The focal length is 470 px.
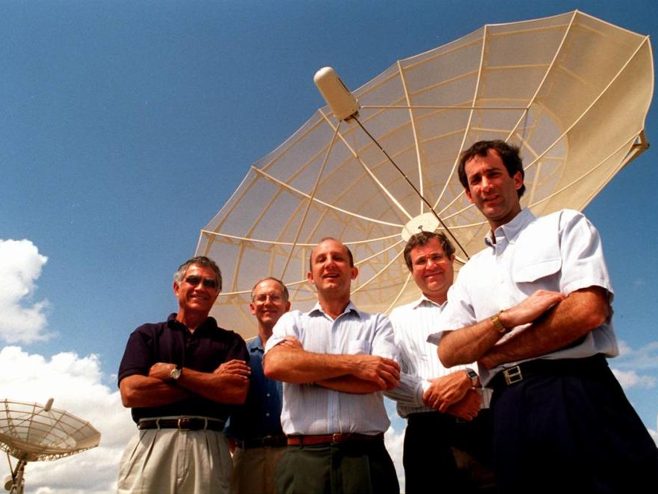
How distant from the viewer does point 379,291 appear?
44.4 ft

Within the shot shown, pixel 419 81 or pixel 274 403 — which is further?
pixel 419 81

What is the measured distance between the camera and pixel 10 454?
24.4 m

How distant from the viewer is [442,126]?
13.0 meters

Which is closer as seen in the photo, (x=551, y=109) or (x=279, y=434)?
(x=279, y=434)

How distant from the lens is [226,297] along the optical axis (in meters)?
12.8

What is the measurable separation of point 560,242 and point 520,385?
95 cm

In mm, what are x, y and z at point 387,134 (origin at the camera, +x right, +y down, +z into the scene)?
(1691, -3251, 13546)

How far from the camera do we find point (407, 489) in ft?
13.4

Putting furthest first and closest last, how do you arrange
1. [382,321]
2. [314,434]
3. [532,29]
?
[532,29], [382,321], [314,434]

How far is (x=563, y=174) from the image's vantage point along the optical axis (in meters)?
11.1

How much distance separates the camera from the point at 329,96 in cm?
992

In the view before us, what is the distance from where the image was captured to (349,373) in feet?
11.3

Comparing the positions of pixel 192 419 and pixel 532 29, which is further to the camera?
pixel 532 29

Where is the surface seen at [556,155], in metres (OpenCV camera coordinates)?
(5.54, -2.24, 11.49)

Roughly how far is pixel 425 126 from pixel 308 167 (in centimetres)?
350

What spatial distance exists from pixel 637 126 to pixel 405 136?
603cm

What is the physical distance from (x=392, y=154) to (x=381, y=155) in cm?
33

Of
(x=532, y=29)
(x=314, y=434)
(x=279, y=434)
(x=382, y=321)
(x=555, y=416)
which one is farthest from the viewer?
(x=532, y=29)

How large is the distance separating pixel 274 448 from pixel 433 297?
93.0 inches

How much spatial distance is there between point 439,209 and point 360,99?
375 cm

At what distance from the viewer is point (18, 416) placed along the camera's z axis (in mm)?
24045

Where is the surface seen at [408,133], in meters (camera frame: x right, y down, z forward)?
(2.29, -3.27, 13.55)
